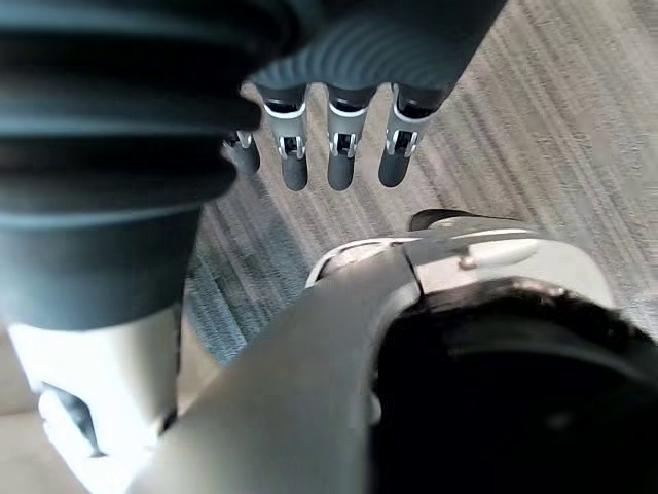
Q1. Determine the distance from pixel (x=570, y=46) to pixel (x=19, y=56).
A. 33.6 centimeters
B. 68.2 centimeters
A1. B

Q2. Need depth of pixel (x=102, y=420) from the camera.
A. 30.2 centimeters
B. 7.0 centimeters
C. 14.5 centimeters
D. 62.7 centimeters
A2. B

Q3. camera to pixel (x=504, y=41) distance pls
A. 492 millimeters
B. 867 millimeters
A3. A

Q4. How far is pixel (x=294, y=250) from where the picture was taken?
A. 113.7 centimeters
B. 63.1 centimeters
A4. B

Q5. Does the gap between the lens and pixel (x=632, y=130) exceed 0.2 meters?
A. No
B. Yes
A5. B

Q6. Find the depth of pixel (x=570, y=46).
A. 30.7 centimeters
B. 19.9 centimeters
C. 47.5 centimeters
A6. C

